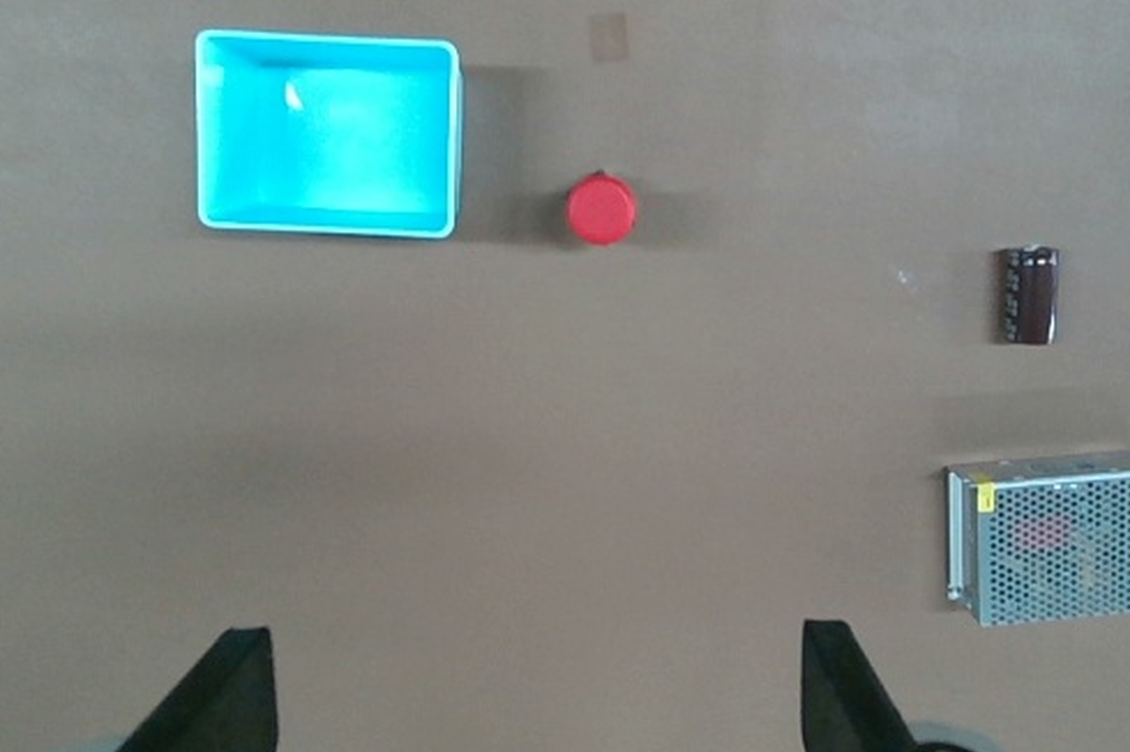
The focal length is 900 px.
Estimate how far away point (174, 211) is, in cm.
57.1
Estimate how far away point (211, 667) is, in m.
0.13
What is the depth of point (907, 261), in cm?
58.3
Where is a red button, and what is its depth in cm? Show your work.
Position in the image: (600, 204)
Edges: (568, 207), (637, 207)
Apparent size = 637 − 568 = 69 px
True size ≈ 3.9 cm
Depth = focal length × true size ÷ apparent size = 900 × 3.9 ÷ 69 = 50.9 cm
